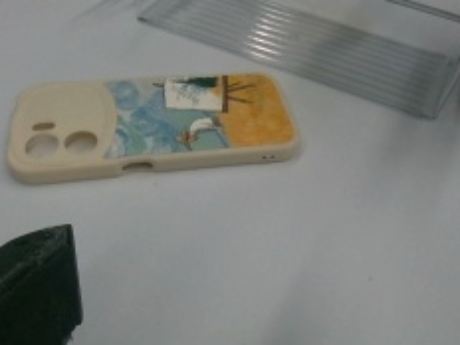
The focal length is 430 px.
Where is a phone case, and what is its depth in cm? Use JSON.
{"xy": [112, 127], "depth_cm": 25.8}
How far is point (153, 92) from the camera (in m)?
0.28
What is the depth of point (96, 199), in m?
0.24
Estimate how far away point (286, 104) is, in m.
0.28
